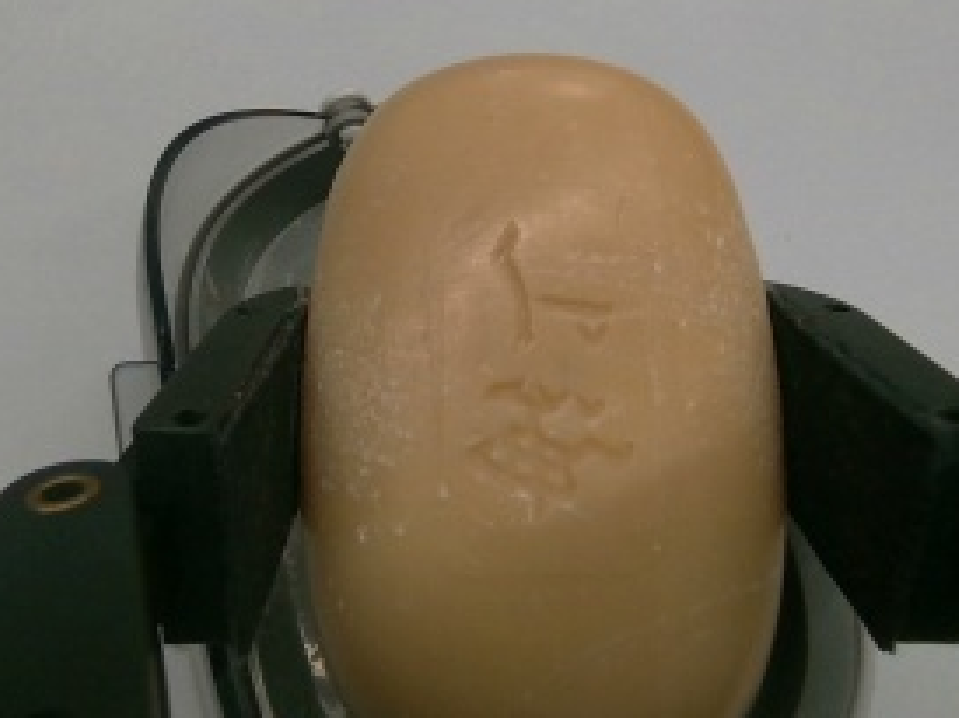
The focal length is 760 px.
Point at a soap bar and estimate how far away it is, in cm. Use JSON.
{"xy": [547, 506], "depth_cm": 7.1}
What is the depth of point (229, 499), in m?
0.068
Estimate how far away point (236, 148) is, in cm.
13.2
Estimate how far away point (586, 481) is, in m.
0.072
